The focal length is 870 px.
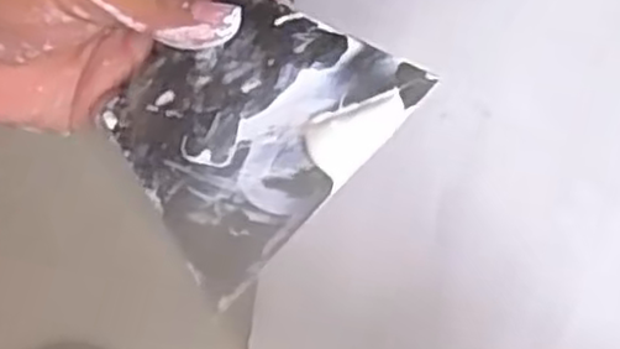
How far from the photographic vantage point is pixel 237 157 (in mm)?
324

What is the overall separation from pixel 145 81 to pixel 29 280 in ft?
1.73

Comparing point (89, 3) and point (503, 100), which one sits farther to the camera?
point (503, 100)

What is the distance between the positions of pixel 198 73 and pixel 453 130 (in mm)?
164

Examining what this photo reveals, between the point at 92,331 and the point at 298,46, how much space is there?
53.0cm

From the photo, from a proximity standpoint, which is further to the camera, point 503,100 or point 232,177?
point 503,100

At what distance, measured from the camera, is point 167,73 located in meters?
0.35

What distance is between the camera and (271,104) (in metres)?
0.33

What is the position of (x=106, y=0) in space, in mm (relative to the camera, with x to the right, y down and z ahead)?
(-72, -63, 323)

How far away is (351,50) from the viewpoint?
32.4cm

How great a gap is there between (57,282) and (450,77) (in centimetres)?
51.1

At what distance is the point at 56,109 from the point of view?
14.25 inches

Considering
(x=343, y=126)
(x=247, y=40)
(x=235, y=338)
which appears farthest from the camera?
(x=235, y=338)

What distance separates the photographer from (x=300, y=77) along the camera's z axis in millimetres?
327

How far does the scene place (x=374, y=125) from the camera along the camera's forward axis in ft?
1.01

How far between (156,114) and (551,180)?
198 millimetres

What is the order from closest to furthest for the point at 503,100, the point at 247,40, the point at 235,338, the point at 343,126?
the point at 343,126
the point at 247,40
the point at 503,100
the point at 235,338

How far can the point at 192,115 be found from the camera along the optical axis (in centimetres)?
33.8

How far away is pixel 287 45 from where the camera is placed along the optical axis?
0.34 meters

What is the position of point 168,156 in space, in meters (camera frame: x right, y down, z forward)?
(-0.052, -0.007, 0.335)

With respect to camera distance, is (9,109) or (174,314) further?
(174,314)

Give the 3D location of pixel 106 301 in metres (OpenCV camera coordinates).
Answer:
(-0.180, 0.113, 0.821)

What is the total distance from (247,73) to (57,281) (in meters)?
0.55
